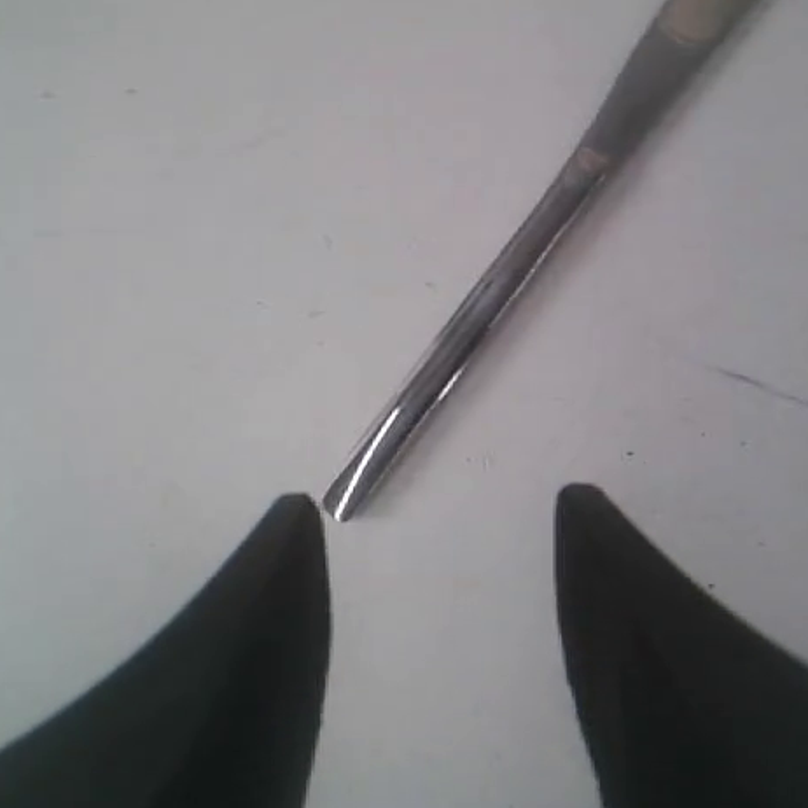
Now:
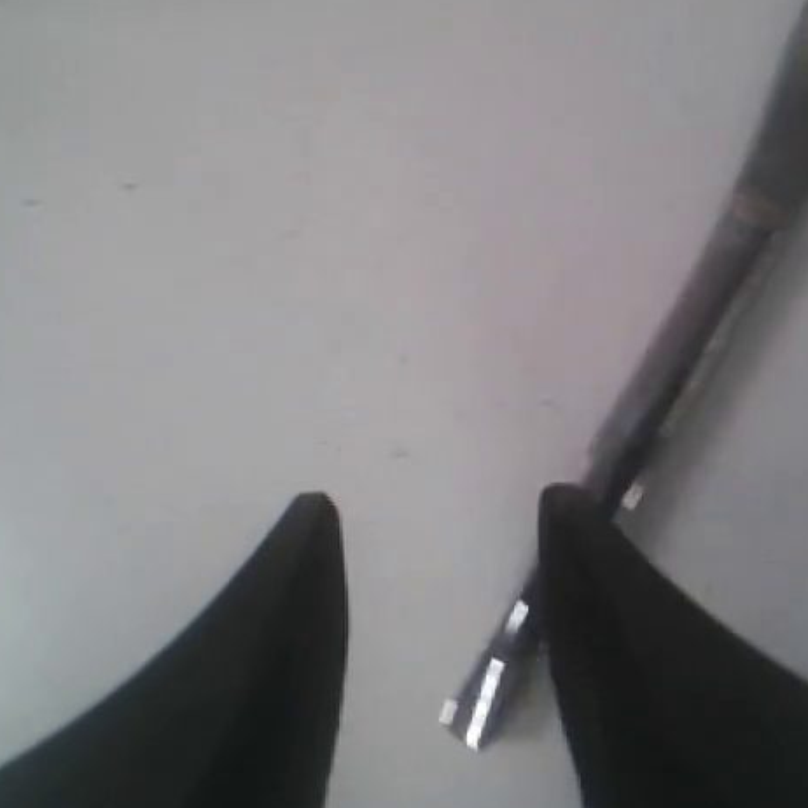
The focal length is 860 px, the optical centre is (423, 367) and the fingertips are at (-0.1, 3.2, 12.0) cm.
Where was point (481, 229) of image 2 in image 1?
[388, 156]
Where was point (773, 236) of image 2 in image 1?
[601, 179]
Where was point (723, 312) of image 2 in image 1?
[554, 235]
